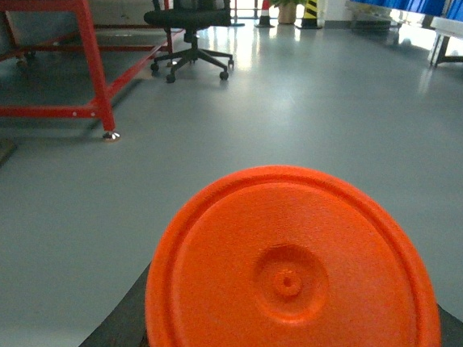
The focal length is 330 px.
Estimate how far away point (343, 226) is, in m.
0.07
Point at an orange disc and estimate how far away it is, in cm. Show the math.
Position in the image: (279, 261)
Endpoints: (153, 260), (420, 260)
Size in pixels = 420 - 153 = 267 px
Actual size ≈ 5.3 cm
Depth = focal length * actual size / size in pixels = 330 * 5.3 / 267 = 6.6 cm
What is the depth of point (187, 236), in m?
0.07
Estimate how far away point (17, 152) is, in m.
1.41
